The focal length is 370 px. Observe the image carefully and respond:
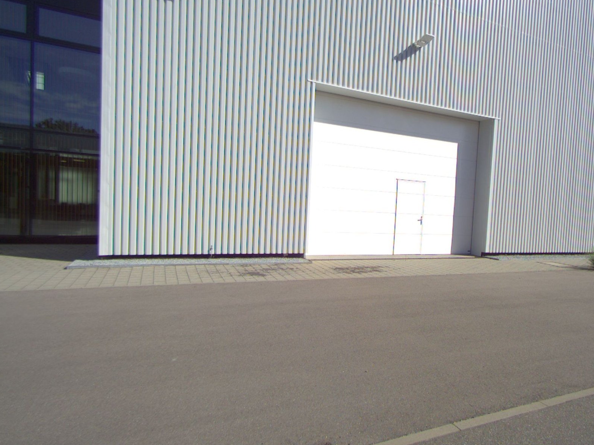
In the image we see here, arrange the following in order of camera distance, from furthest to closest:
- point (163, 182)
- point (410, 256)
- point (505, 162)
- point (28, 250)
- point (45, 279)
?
point (505, 162) > point (410, 256) > point (28, 250) > point (163, 182) > point (45, 279)

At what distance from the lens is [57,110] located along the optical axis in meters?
10.9

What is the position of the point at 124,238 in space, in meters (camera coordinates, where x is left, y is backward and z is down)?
(3.66, -8.19, 0.32)

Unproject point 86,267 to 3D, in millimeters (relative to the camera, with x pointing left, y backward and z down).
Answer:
(3905, -7225, 815)

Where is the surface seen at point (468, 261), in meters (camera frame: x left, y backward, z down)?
(-4.83, -10.11, 1.06)

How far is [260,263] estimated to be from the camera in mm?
8509

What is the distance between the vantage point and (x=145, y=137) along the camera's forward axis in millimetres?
8213

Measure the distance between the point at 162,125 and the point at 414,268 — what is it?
6.56 meters

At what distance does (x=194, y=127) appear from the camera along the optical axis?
8.52m

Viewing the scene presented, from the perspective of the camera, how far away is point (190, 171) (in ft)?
28.2

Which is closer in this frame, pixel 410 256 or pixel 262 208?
pixel 262 208

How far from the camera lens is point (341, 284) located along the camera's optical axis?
678 cm

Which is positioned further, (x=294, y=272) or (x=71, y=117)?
(x=71, y=117)

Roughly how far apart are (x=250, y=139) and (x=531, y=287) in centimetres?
697

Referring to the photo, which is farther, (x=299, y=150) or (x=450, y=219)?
(x=450, y=219)

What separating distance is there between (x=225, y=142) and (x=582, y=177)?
529 inches

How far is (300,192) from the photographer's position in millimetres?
9457

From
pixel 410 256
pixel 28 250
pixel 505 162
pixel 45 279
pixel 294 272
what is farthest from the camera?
pixel 505 162

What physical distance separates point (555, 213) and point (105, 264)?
47.4 feet

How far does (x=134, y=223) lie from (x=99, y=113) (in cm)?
225

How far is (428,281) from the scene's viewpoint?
7.27m

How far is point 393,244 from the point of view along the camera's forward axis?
11377 mm

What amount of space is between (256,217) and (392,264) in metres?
3.52
